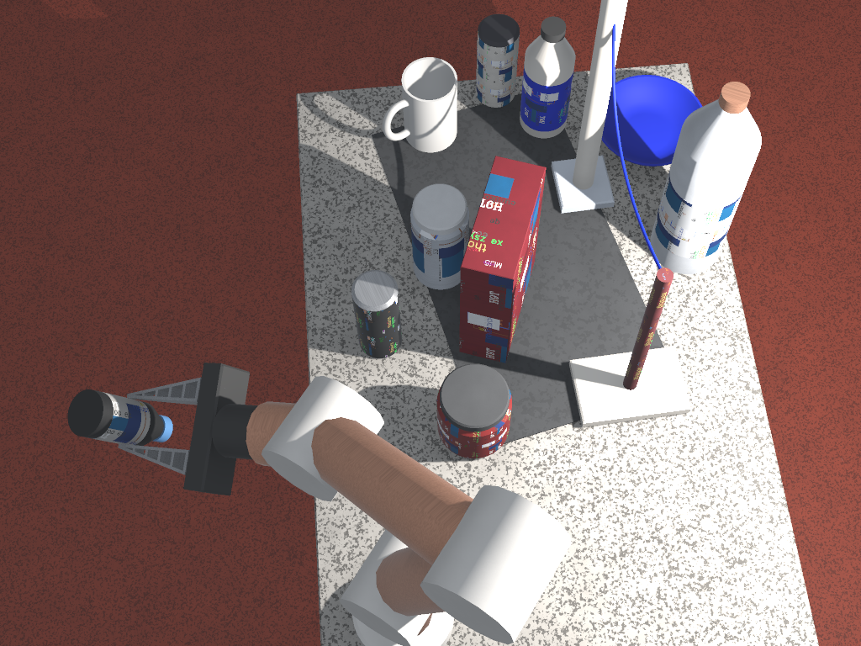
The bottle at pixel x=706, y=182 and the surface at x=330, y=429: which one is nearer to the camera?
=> The surface at x=330, y=429
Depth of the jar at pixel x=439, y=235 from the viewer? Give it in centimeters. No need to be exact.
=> 140 cm
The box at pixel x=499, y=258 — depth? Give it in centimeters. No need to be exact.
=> 130 cm
